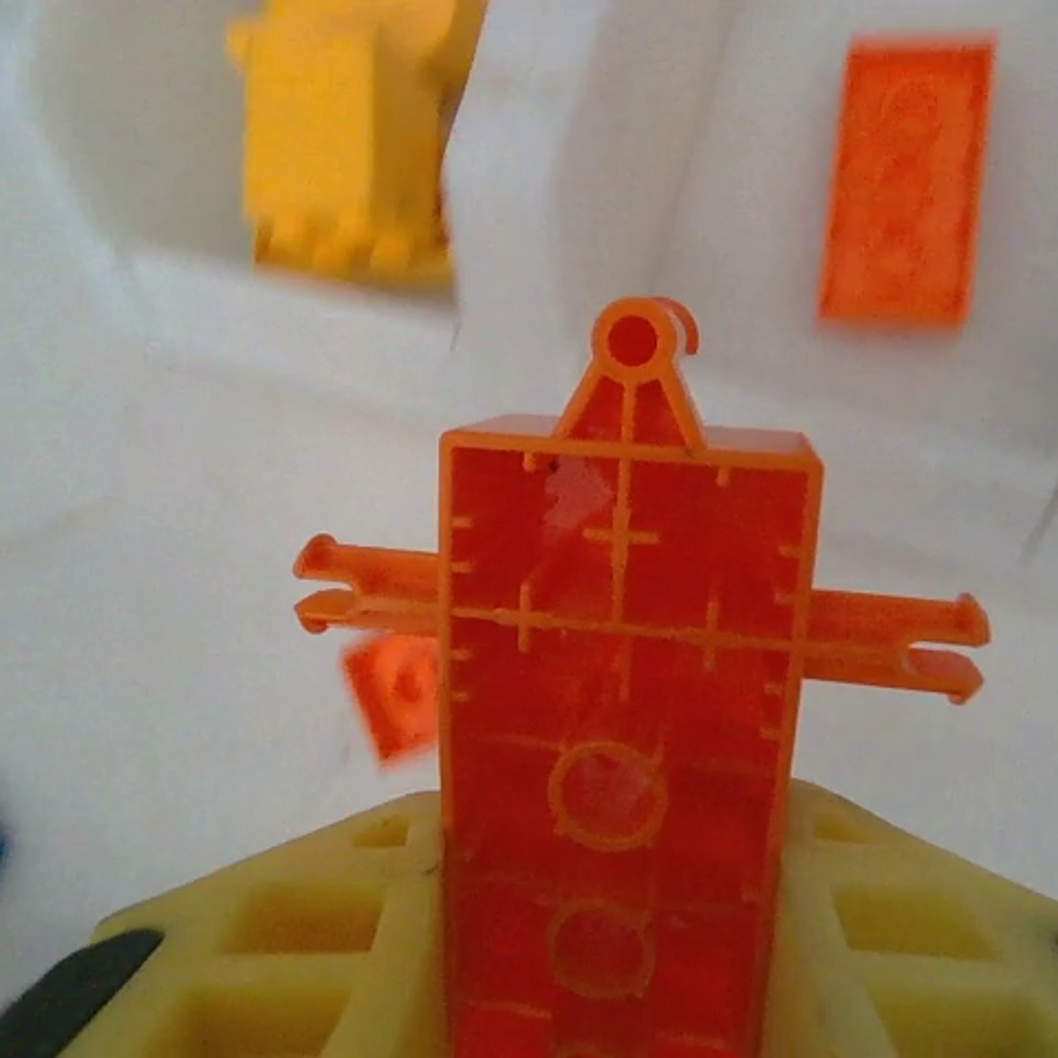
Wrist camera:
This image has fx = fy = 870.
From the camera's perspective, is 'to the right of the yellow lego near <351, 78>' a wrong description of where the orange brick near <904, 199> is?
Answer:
no
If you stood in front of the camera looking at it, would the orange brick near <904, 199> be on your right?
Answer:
no
